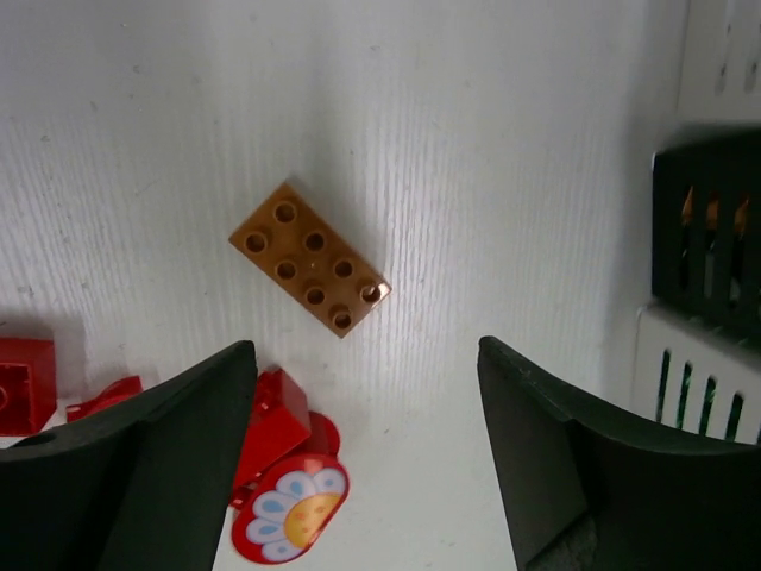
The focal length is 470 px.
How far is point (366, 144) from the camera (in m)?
0.188
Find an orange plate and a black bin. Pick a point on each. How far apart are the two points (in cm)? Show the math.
Orange plate: pixel (291, 244), depth ≈ 18.5 cm
Black bin: pixel (706, 183), depth ≈ 19.4 cm
Offset across the image ≈ 17.3 cm
Depth offset = 19.4 - 18.5 = 0.9 cm
Total distance = √(offset across the image² + depth offset²) = √(17.3² + 0.9²) = 17.3 cm
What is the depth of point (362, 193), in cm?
19.4
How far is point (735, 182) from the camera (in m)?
0.181
